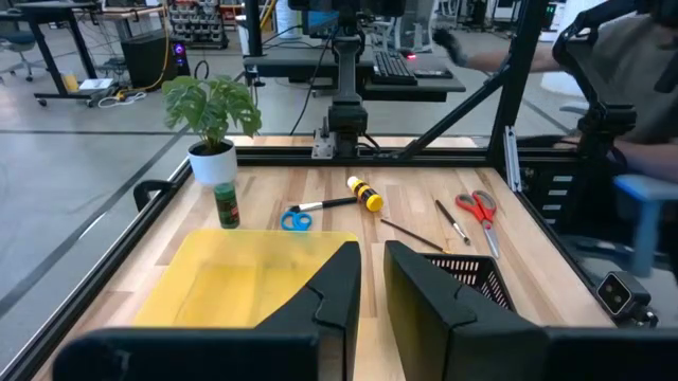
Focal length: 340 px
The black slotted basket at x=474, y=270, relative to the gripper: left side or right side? Confirmed: right.
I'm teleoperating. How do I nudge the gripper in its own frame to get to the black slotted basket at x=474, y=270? Go 180 millimeters right, 218 millimeters down and 333 millimeters forward.
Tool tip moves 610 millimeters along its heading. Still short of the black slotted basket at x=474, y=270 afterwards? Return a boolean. false
